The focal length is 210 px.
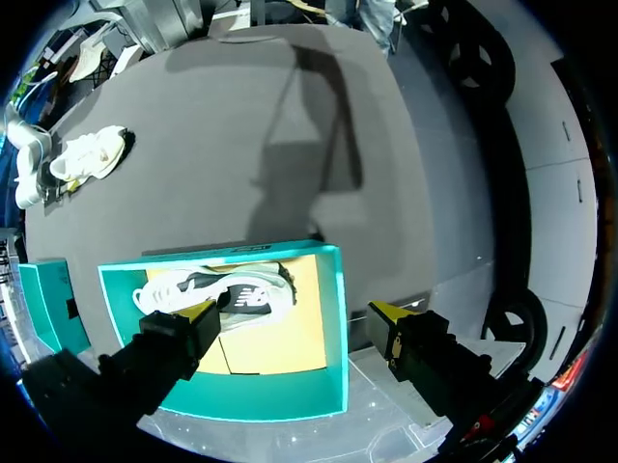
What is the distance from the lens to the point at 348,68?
15.03 inches

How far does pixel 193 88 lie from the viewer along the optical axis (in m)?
0.341

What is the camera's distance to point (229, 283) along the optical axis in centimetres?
26.5

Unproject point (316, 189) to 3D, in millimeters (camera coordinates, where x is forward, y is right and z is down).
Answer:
(375, 26, -77)

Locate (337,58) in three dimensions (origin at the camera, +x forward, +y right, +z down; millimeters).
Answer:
(378, 90, -442)

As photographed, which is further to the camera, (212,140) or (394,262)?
(394,262)

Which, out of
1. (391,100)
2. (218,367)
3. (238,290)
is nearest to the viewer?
(238,290)

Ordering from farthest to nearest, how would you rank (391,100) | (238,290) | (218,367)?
(391,100) > (218,367) > (238,290)

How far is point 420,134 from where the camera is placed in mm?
406

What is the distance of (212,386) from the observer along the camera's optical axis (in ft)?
0.994

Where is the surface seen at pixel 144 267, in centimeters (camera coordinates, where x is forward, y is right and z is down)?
(20.9, -21.0, 4.9)

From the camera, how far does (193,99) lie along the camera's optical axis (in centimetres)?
34.3

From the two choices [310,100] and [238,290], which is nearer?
[238,290]

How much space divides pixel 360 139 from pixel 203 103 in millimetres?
352

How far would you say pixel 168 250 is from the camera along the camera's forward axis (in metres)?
0.344

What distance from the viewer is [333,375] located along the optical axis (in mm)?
302

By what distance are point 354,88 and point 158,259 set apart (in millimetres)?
519

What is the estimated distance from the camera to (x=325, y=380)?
33.0 cm

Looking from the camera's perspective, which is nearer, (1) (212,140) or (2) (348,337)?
(1) (212,140)

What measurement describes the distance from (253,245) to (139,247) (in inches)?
10.30

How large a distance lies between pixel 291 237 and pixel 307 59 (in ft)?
1.425

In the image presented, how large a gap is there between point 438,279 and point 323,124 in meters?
0.447

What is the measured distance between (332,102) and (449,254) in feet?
1.496
